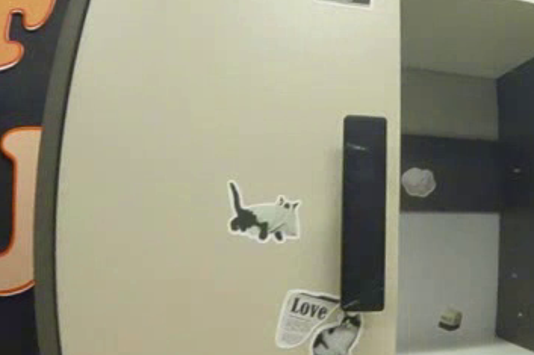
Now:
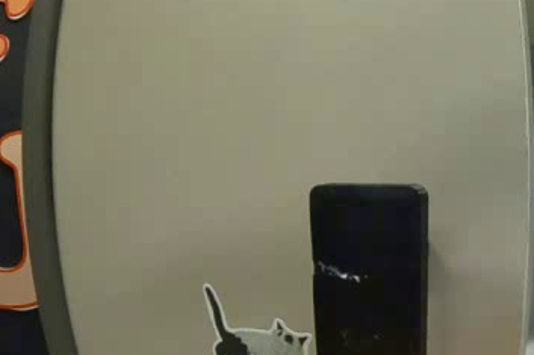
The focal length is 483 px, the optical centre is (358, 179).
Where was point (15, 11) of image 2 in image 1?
[32, 22]
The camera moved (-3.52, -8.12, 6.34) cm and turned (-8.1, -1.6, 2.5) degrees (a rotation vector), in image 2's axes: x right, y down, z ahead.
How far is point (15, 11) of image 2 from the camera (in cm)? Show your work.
In image 1: (32, 22)
Lens distortion: too large to triangulate
Depth: about 58.4 cm
